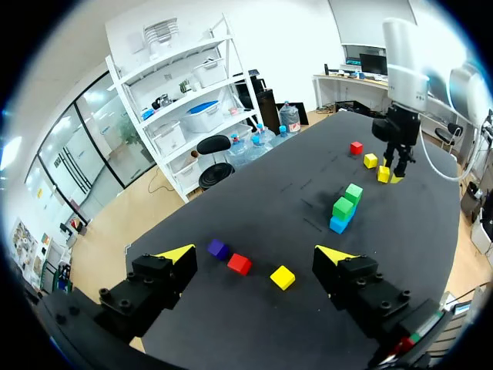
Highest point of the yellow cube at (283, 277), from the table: 3 cm.
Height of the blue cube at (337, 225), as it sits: 3 cm.
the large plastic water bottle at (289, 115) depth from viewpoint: 196 cm.
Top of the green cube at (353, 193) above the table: 6 cm.
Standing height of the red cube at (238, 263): 3 cm.
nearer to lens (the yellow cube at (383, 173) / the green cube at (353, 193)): The green cube.
